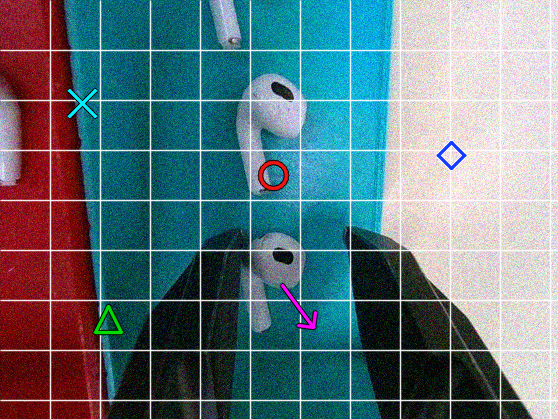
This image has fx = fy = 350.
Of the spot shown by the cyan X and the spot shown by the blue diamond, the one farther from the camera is the spot shown by the blue diamond.
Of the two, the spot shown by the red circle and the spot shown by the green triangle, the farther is the spot shown by the red circle.
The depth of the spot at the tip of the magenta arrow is 4.2 inches.
